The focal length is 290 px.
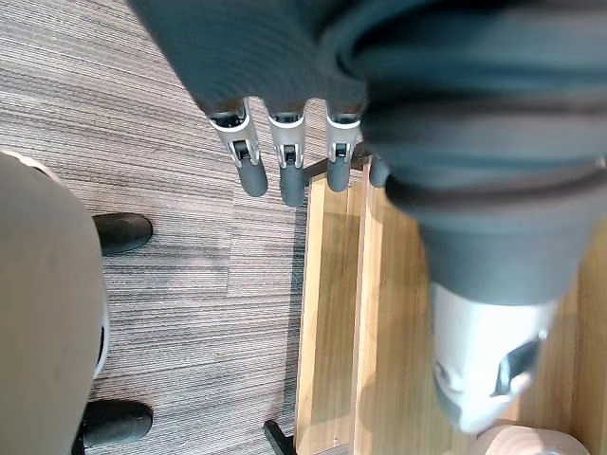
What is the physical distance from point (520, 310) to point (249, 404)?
63.1 cm

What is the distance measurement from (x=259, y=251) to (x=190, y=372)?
251 mm

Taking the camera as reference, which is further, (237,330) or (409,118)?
(237,330)

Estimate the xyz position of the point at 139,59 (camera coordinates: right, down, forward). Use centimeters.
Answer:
(-28.1, -28.9, 46.9)

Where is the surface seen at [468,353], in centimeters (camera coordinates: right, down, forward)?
(3.7, 2.8, 6.7)

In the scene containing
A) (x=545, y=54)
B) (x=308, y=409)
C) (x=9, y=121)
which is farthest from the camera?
(x=308, y=409)

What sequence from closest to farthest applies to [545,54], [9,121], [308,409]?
[545,54] < [9,121] < [308,409]

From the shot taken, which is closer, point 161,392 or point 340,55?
point 340,55

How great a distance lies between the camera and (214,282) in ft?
1.743

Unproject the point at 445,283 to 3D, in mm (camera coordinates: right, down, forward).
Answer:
(31, 11, 65)

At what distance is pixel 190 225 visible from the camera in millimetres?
509

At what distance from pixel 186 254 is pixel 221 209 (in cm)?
10.3

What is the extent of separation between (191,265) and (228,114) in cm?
47.2

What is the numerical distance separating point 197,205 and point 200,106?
0.467 metres

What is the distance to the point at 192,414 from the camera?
20.49 inches

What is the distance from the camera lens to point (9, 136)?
1.296 feet

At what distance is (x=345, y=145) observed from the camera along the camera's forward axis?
0.146 meters

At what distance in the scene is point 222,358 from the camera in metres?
0.543

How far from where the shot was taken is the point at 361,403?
0.342m

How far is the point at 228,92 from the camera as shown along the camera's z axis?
0.241ft

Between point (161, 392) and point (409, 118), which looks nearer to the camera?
point (409, 118)

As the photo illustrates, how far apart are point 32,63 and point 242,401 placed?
0.659 m

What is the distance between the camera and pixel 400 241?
35.7 centimetres
